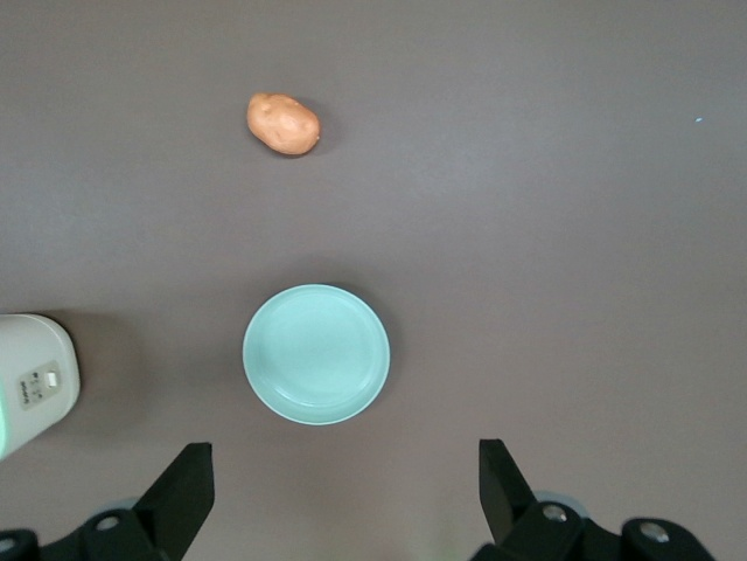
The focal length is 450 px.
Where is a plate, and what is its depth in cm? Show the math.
Position in the image: (315, 339)
Edge pixels: (265, 303), (367, 406)
Size in pixels = sqrt((367 - 265)^2 + (406 - 303)^2) = 145 px
Actual size ≈ 20.1 cm
Distance from the camera = focal length * actual size / size in pixels = 450 * 20.1 / 145 = 62.4 cm
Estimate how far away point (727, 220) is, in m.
0.61
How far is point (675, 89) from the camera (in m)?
0.59
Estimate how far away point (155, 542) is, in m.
0.10
